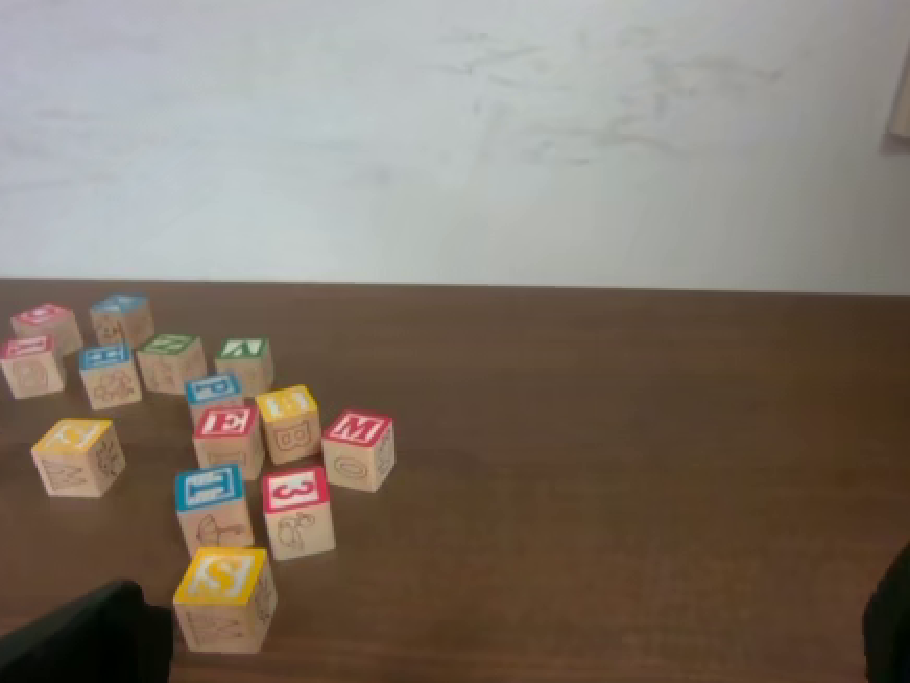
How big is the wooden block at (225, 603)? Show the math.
True size ≈ 4.3 cm
Opposite edges: (225, 548), (225, 652)
Size in pixels = 652 − 548 = 104 px
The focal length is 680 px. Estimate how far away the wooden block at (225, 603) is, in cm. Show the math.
Distance from the camera = focal length × true size ÷ size in pixels = 680 × 4.3 ÷ 104 = 28.1 cm
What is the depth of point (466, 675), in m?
0.28
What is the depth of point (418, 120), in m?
0.56
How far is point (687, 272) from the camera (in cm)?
63.0
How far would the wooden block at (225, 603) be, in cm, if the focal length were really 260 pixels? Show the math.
Distance from the camera = focal length × true size ÷ size in pixels = 260 × 4.3 ÷ 104 = 10.8 cm
